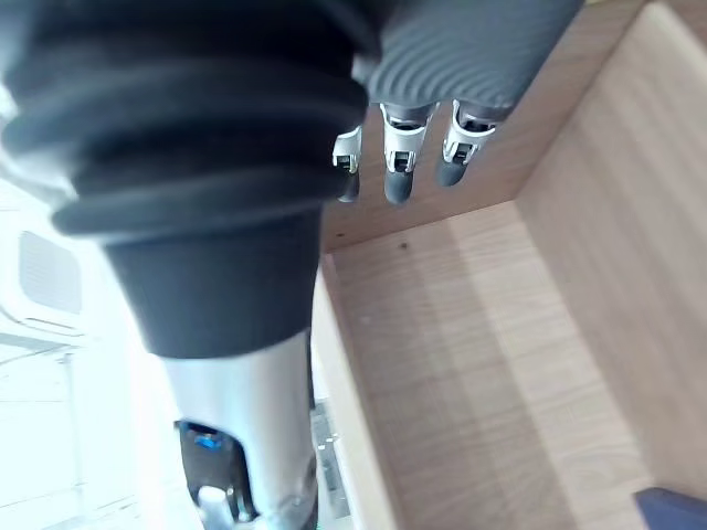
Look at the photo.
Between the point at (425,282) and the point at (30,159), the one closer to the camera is the point at (30,159).
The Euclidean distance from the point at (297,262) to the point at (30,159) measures 46 mm.
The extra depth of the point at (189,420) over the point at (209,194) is 23 mm.
